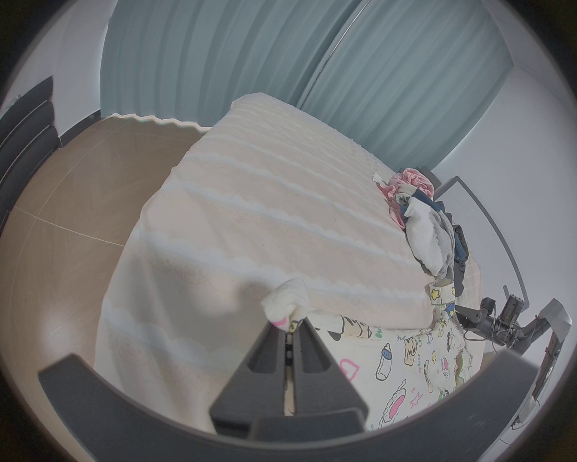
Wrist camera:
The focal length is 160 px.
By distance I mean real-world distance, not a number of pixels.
Distance of the spot at (370, 346) relative to the spot at (300, 241)? No need to be exact. 0.14 metres.
What's the distance from my viewpoint to the spot at (370, 346)? No need to be exact. 0.12 metres.
The spot at (195, 213) or the spot at (336, 214), which one's closer? The spot at (195, 213).
So how far away from us is the spot at (391, 150) in this picture? No need to be exact. 1.25 metres.
Distance of the spot at (212, 117) from camera < 2.3 metres? Write 1 for yes and 0 for no. 1
Camera-to-spot at (325, 308) range? No need to be exact. 0.14 metres.
